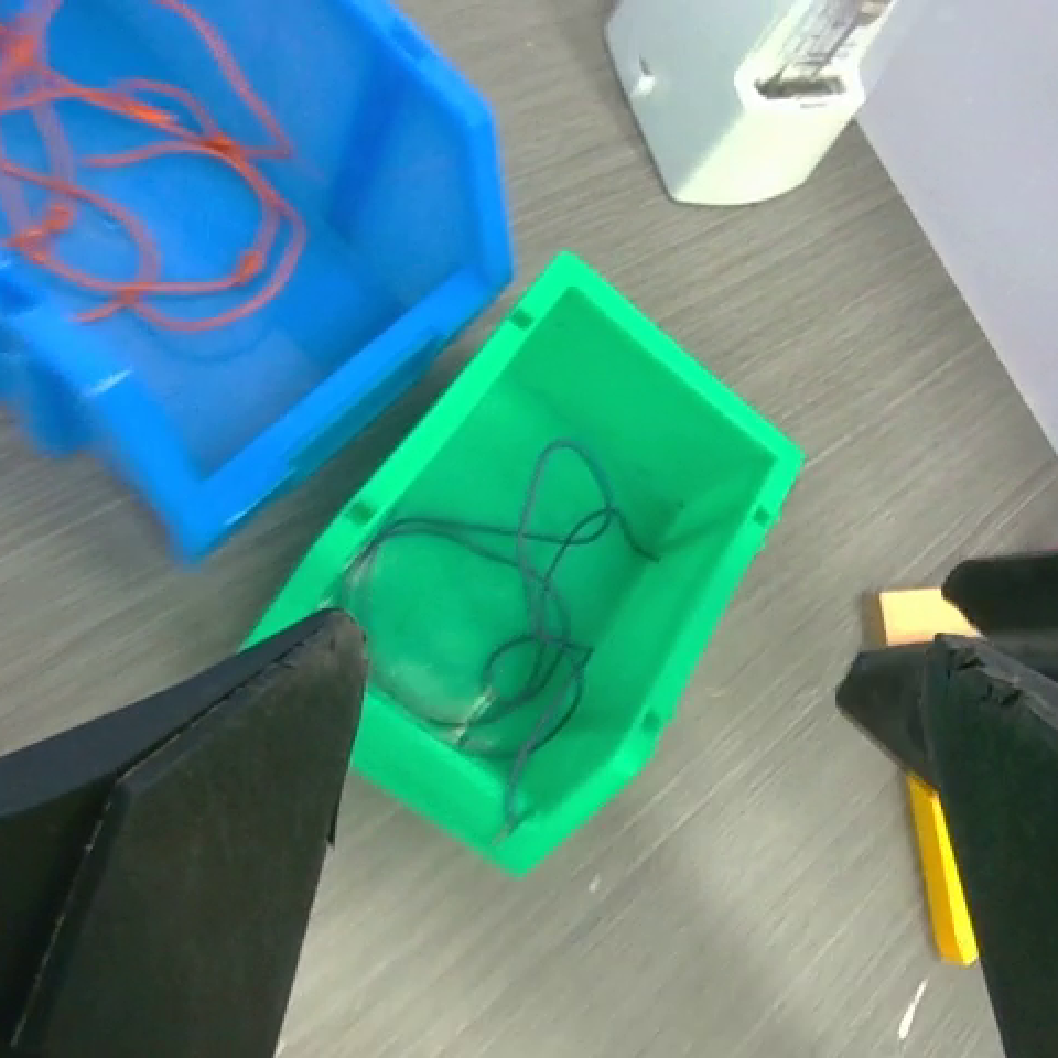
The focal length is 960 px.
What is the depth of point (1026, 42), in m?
0.517
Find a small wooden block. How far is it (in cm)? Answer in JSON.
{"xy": [902, 618], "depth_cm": 45.9}
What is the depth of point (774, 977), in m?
0.395
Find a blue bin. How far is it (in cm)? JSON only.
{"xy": [214, 413], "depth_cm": 34.3}
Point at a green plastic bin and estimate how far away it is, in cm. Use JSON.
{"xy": [578, 375], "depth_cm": 37.6}
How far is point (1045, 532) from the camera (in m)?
0.543
